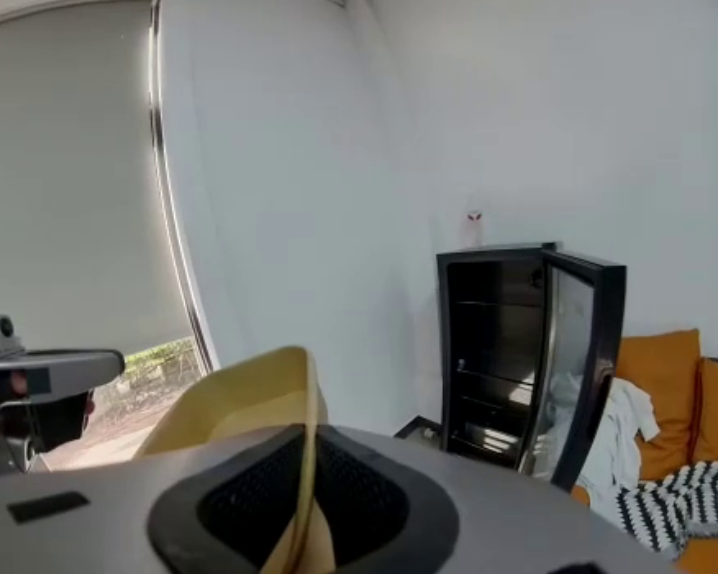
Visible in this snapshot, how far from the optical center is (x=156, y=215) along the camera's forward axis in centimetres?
68.8

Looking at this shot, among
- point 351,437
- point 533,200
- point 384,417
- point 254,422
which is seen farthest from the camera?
point 384,417

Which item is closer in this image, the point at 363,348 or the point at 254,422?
the point at 254,422

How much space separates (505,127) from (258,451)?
1.270 m

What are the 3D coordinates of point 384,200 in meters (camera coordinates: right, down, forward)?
(0.129, -0.418, 1.196)

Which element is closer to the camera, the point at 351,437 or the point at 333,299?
the point at 351,437

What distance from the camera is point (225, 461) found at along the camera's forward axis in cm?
6.2

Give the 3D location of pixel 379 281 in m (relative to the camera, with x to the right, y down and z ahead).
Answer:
(0.096, -0.027, 1.164)

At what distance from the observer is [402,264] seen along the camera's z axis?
1.278m

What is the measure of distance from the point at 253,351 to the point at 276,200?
52.8 centimetres

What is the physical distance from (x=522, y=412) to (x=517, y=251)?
0.633 meters

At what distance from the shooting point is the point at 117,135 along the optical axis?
0.568 metres

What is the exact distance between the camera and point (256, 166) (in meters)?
0.764

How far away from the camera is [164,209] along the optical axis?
0.707m

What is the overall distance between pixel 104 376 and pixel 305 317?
768 mm

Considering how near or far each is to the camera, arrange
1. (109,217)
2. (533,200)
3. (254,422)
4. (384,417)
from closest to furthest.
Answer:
(254,422) < (109,217) < (533,200) < (384,417)

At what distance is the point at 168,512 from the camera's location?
0.108 feet

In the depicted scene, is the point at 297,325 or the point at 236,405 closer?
the point at 236,405

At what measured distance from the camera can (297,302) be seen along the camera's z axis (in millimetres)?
865

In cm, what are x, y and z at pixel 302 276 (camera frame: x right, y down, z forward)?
(-20.4, -4.1, 88.2)

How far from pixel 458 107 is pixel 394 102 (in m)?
0.346

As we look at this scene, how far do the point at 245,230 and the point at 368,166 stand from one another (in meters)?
0.685

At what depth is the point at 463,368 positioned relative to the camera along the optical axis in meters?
0.958
